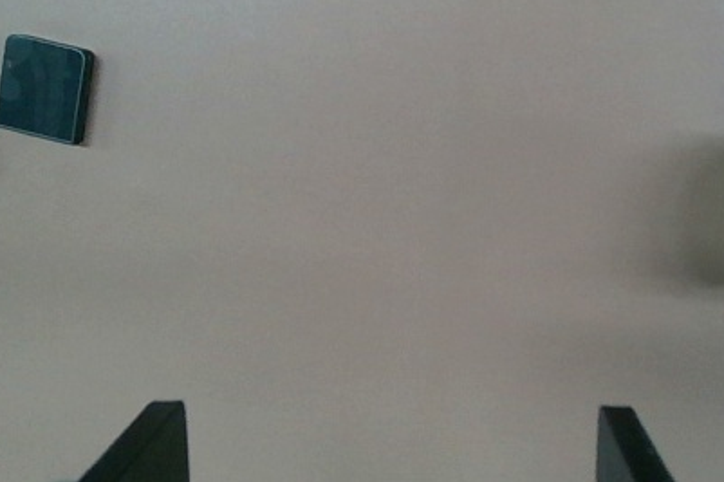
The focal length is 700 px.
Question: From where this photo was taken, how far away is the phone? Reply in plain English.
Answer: From where the picture was taken, the phone is about 0.603 m away.

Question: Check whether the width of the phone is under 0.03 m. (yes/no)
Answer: no

